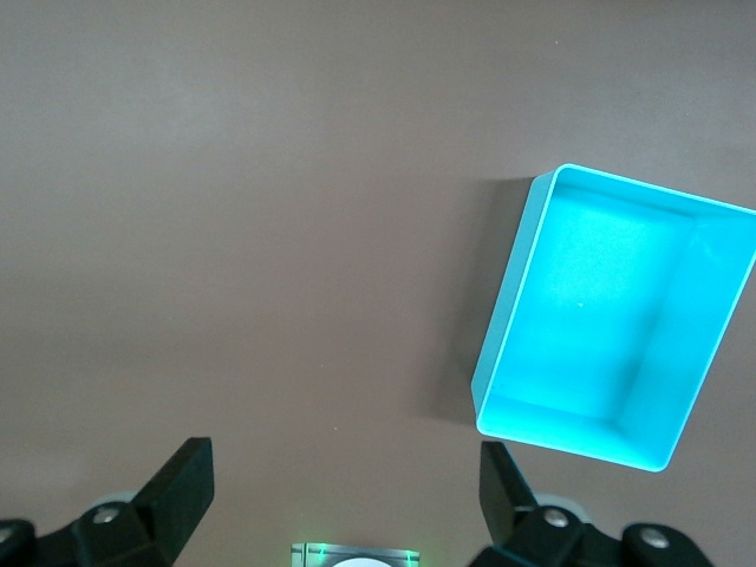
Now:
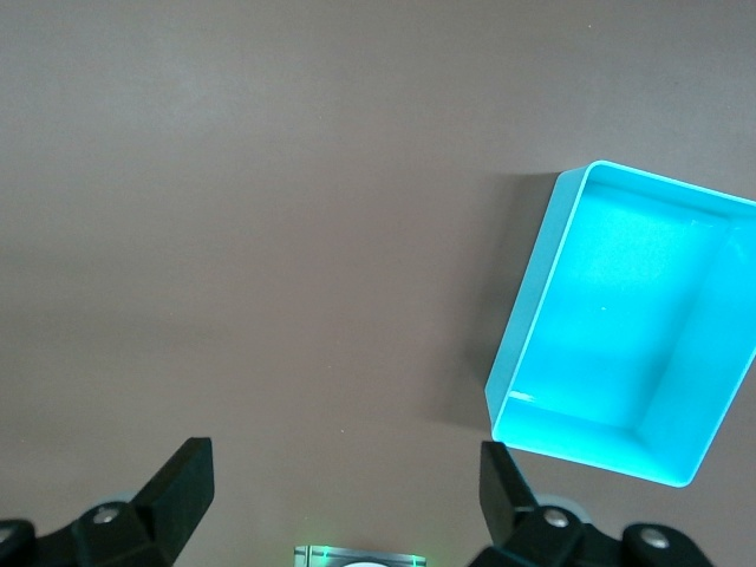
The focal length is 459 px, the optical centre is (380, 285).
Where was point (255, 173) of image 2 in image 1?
[249, 183]
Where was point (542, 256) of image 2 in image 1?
[519, 255]
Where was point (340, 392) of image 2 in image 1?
[333, 391]
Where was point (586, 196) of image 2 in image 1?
[556, 198]
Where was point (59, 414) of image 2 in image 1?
[61, 418]
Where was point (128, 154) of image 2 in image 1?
[128, 167]
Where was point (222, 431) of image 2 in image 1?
[220, 431]
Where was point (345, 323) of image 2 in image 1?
[336, 323]
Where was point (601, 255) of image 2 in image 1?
[576, 254]
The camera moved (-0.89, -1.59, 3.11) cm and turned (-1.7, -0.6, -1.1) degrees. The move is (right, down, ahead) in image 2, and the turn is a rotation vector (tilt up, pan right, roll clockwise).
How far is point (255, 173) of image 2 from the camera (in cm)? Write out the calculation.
Match in image 1: (249, 183)
Lens distortion: small
Without the rotation = (249, 183) rotated by (1.7, 0.6, 1.1) degrees = (255, 166)
Shift in y = 166 − 173 = -7 px, too small to triangulate
Depth ≈ 54.3 cm
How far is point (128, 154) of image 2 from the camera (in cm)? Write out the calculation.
Match in image 1: (128, 167)
Lens distortion: small
Without the rotation = (128, 167) rotated by (1.7, 0.6, 1.1) degrees = (135, 148)
Shift in x = 135 − 128 = 7 px, too small to triangulate
Depth ≈ 54.0 cm
